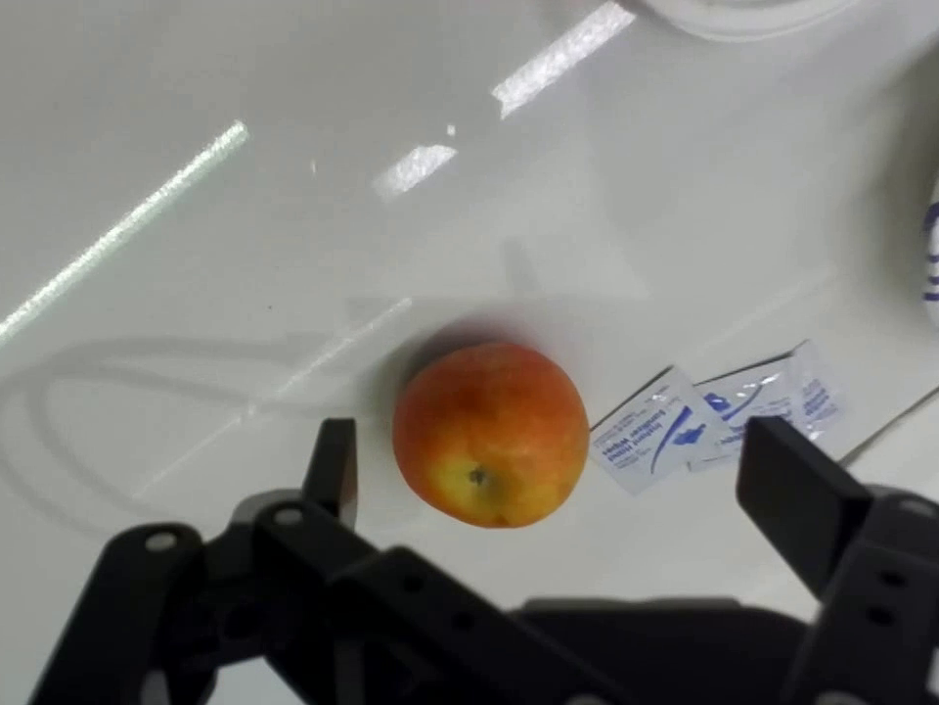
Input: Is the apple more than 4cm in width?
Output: Yes
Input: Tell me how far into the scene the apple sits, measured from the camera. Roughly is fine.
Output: 26cm
